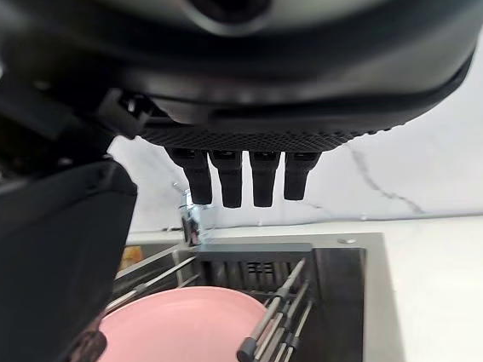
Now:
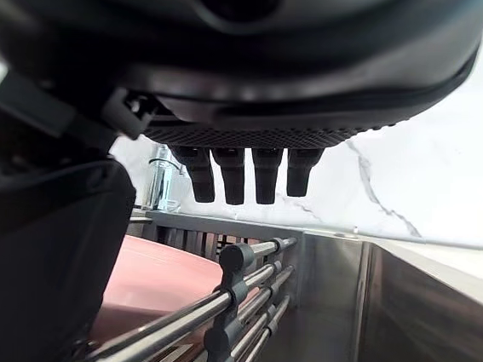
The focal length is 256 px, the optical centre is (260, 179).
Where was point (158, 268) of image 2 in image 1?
[202, 324]
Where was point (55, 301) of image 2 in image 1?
on the gripper
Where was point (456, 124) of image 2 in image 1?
hidden
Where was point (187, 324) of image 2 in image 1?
out of view
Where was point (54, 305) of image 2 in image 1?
on the gripper
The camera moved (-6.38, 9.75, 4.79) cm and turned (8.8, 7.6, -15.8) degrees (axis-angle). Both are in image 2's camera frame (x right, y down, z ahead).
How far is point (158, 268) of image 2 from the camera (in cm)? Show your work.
Same point in image 1: (202, 324)
Lens distortion: small
With the camera's turn undone = (202, 324) rotated by (-8.8, -7.6, 15.8) degrees = (107, 360)
Parallax in y = 360 - 268 = 92 px
Pixels from centre = 360 - 179 = 181 px
Depth = (focal length * move down - pixels from centre * move ahead) / parallax = (256 * 9.75 - 181 * 4.79) / 92 = (2496 - 866.99) / 92 = 1629.01 / 92 = 17.7 cm
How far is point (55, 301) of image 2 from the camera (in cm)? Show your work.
Same point in image 1: it moves with the camera, so can't triangulate
Depth by eye ~ 5.6 cm
